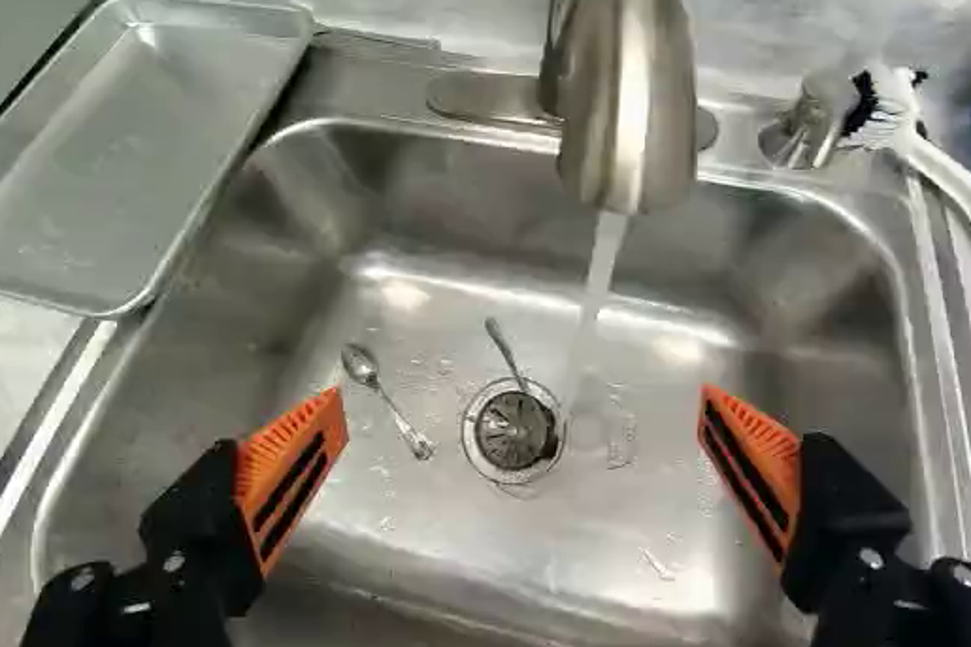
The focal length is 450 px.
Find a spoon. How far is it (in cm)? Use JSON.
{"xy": [361, 364], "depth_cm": 51.2}
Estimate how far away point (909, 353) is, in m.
0.305
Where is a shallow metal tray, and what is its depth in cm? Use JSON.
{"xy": [76, 200], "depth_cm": 36.6}
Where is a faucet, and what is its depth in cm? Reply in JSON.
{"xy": [617, 68], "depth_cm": 15.2}
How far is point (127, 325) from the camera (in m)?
0.323
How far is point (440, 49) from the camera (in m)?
0.436
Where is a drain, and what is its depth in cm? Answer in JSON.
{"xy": [511, 431], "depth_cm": 50.0}
